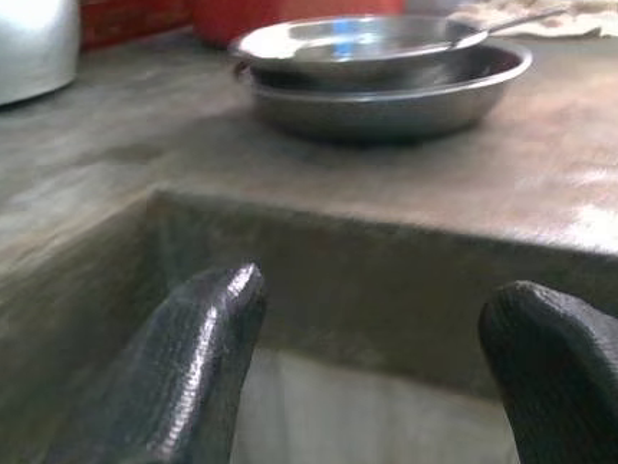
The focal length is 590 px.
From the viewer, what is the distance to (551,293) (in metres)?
0.089

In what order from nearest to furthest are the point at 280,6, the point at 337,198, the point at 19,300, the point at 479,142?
the point at 19,300 → the point at 337,198 → the point at 479,142 → the point at 280,6

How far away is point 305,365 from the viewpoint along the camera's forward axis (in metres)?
0.282

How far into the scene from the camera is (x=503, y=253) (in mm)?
205

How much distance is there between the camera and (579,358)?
0.232 feet

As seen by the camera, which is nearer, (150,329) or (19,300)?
(150,329)

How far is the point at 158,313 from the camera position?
0.079m

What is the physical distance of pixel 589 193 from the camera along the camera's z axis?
231mm

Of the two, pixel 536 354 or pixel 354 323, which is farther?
pixel 354 323

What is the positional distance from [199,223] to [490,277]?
12.7 centimetres

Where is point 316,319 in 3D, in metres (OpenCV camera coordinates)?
(0.003, 0.039, 0.260)

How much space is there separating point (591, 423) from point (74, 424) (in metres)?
0.058

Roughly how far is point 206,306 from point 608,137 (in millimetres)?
274

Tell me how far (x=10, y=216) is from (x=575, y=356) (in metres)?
0.237

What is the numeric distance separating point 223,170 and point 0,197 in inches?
3.93

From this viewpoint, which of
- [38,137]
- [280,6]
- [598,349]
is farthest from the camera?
[280,6]

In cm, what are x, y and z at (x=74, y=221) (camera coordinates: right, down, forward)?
(-9.4, -0.4, 23.8)

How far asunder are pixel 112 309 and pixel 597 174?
21.6 centimetres

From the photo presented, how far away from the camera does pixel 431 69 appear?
281 mm

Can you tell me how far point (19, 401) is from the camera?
0.214m

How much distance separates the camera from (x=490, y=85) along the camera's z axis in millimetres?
274

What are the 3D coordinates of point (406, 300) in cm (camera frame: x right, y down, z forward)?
(3.9, 2.8, 23.3)

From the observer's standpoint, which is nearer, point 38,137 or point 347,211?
point 347,211
